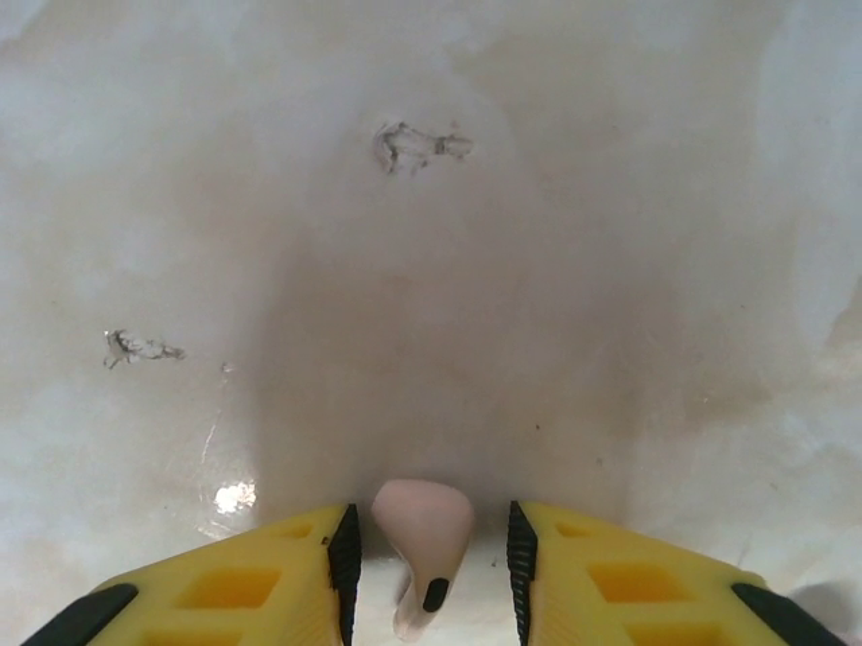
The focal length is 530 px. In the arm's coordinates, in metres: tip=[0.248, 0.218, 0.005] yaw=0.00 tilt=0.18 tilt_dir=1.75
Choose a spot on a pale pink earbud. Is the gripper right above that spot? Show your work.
Pale pink earbud: pixel (420, 517)
Going straight down, the gripper lands at: (434, 528)
Offset right in the picture: about -0.002 m
Offset up in the picture: about 0.006 m
Picture right, in the arm's axes = (cos(yaw), sin(yaw)) = (cos(0.00), sin(0.00)) = (1.000, 0.000)
Picture up, in the arm's axes = (-sin(yaw), cos(yaw)) = (0.000, 1.000)
Move = offset right * picture right + offset up * picture up = -0.002 * (1.000, 0.000) + 0.006 * (0.000, 1.000) = (-0.002, 0.006) m
Target = tip + move = (0.248, 0.218) + (-0.002, 0.006) = (0.246, 0.224) m
Length of the move = sqrt((-0.002)^2 + 0.006^2) = 0.006 m
Lined up (within 0.02 m)? 0.006 < 0.02, so yes
